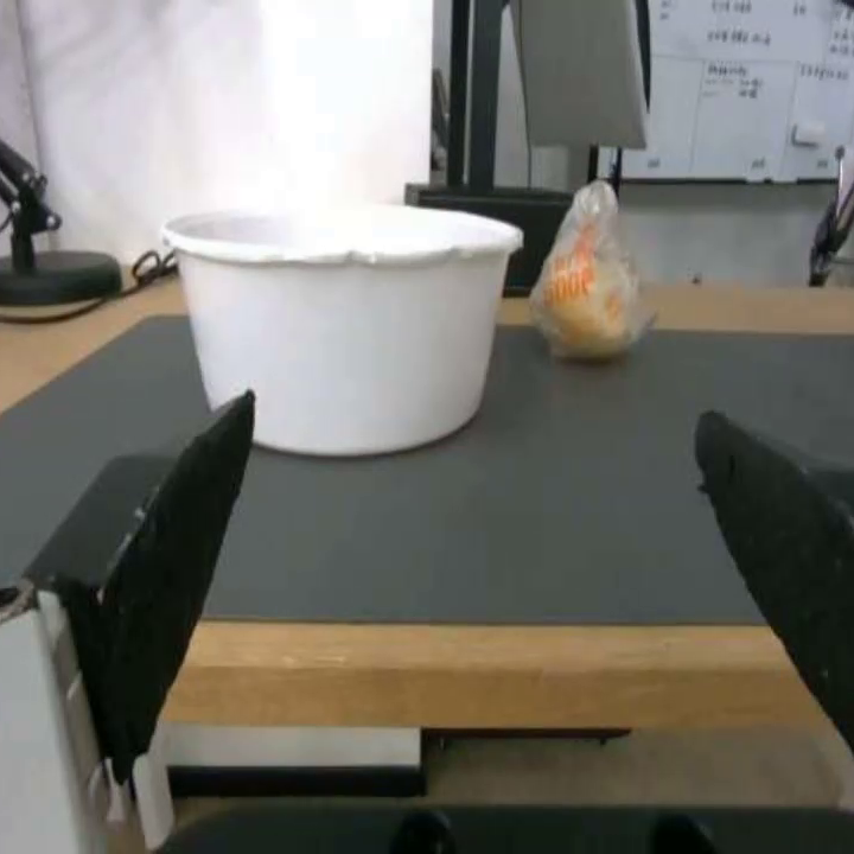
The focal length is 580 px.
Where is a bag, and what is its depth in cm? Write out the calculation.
Pixel: (590, 312)
Endpoints: (532, 291), (631, 260)
Size in the image = √((631 − 532)² + (291 − 260)²) = 104 px
Actual size ≈ 8.4 cm
Distance = focal length × actual size / size in the image = 580 × 8.4 / 104 = 46.8 cm
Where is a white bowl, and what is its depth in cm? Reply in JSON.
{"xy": [352, 316], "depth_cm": 30.5}
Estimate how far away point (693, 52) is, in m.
2.629
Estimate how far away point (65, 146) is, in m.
0.793
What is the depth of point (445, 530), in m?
0.288
